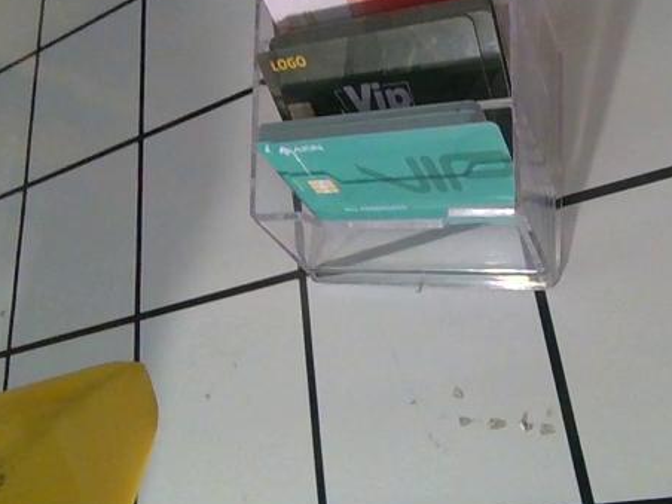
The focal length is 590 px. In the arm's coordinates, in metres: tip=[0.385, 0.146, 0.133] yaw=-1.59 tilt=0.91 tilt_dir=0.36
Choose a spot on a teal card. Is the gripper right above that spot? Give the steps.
Teal card: pixel (415, 174)
Going straight down, the gripper lands at: (581, 392)
Offset right in the picture ≈ -0.040 m
Offset up in the picture ≈ 0.070 m
Picture right, in the arm's axes = (cos(yaw), sin(yaw)) = (cos(-1.59), sin(-1.59)) = (-0.019, -1.000)
Picture up, in the arm's axes = (-sin(yaw), cos(yaw)) = (1.000, -0.019)
Move = offset right × picture right + offset up × picture up = -0.040 × (-0.019, -1.000) + 0.070 × (1.000, -0.019) = (0.071, 0.039) m
New position = tip + move = (0.385, 0.146) + (0.071, 0.039) = (0.456, 0.185) m
Length of the move = √(0.071² + 0.039²) = 0.081 m
Lined up (within 0.02 m)? 0.081 ≥ 0.02, so no
